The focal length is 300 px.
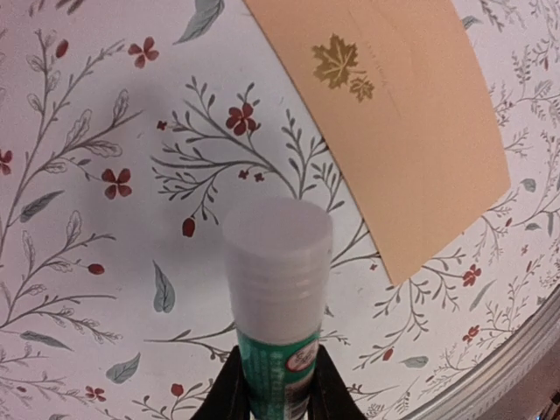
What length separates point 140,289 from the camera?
124 mm

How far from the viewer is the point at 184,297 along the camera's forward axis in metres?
0.129

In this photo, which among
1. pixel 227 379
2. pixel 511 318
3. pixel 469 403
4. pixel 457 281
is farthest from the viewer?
pixel 469 403

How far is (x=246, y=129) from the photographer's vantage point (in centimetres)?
11.7

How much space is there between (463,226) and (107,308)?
20.1 centimetres

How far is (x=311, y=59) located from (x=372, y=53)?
0.030 metres

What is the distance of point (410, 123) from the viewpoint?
5.19 inches

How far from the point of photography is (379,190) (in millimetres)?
136

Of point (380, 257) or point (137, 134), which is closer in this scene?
point (137, 134)

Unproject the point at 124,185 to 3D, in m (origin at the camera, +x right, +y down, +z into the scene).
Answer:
(-0.063, -0.008, 0.112)

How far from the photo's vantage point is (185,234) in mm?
123

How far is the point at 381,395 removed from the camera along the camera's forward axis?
18.2 cm

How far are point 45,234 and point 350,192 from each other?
0.144m

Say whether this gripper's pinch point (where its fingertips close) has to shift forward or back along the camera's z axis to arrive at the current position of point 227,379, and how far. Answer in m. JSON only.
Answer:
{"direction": "back", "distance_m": 0.023}

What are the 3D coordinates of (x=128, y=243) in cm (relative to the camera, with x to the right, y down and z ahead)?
(-6.5, 1.6, 11.8)

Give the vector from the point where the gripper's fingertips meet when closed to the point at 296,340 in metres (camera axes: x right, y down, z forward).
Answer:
(0.003, -0.025, -0.038)

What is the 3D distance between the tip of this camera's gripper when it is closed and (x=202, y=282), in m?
0.052

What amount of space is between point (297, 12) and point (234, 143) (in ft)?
0.208

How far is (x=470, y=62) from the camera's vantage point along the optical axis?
0.131m

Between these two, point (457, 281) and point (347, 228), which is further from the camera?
point (457, 281)

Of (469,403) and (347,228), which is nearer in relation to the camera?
(347,228)

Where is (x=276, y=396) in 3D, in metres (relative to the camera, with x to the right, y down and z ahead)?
(0.000, 0.049, 0.066)

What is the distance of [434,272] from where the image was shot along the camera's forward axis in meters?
0.160

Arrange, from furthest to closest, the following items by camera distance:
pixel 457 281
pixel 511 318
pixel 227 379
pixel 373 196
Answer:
pixel 511 318
pixel 457 281
pixel 373 196
pixel 227 379

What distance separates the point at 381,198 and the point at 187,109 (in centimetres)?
9.6

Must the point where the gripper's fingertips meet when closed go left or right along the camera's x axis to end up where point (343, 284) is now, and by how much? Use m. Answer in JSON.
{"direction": "right", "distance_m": 0.033}

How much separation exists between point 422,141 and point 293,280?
121 mm
